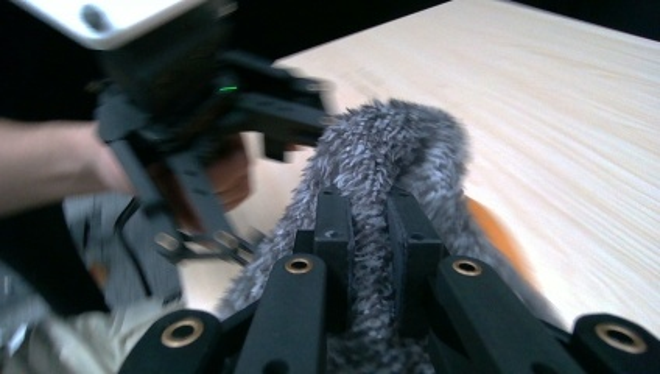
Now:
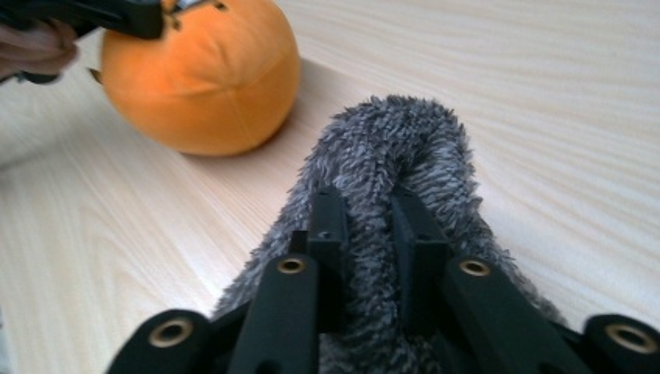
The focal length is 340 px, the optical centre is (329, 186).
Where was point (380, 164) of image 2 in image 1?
moved
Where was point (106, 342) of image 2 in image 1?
out of view
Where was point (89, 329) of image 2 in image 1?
out of view
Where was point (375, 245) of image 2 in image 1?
moved
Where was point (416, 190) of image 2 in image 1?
moved
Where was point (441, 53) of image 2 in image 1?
out of view
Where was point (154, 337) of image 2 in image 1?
on the gripper
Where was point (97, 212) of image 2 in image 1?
hidden
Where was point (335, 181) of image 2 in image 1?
moved
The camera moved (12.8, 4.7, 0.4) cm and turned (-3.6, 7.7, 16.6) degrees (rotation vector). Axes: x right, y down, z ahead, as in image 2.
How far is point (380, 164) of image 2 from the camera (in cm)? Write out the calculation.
Same point in image 1: it moved, so can't triangulate
Estimated depth: about 9.8 cm
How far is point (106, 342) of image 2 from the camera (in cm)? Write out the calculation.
Same point in image 1: out of view, so can't triangulate
Estimated depth: about 18.2 cm
